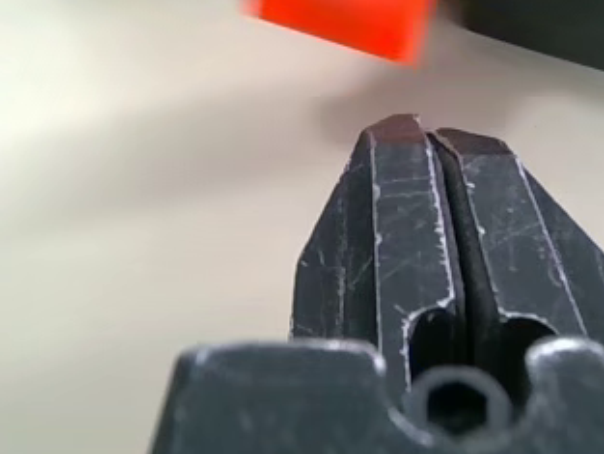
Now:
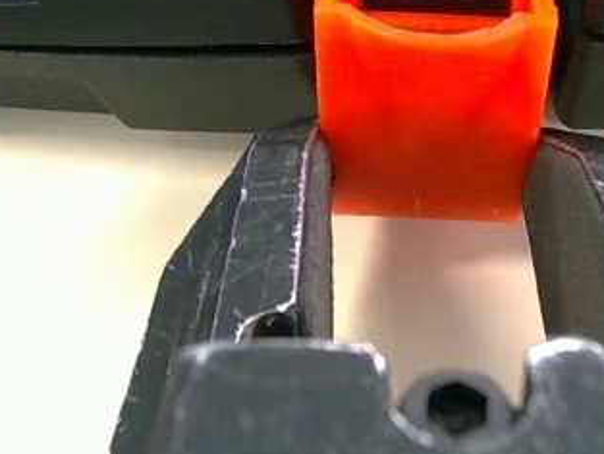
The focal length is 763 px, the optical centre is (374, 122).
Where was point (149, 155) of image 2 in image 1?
out of view
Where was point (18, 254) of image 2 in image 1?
out of view
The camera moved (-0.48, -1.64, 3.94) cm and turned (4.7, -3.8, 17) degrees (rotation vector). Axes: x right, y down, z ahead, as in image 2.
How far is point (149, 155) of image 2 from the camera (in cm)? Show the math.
Same point in image 1: out of view, so can't triangulate
Depth ≈ 14.1 cm
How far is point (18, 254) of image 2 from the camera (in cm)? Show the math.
Same point in image 1: out of view, so can't triangulate
Depth ≈ 13.3 cm
